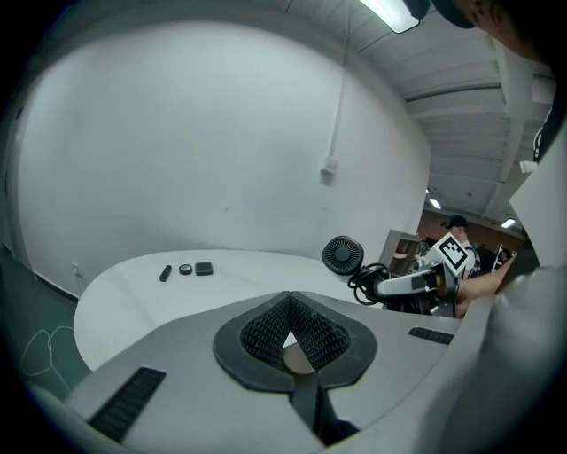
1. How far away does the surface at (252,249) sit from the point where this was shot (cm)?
I'd say 74.7 cm.
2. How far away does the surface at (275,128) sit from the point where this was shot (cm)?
I'd say 61.3 cm.
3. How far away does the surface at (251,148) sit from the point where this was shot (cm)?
I'd say 60.7 cm.
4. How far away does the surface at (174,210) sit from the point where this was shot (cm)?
I'd say 54.9 cm.
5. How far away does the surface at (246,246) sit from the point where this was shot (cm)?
I'd say 73.2 cm.
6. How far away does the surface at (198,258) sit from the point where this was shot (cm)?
I'd say 53.5 cm.
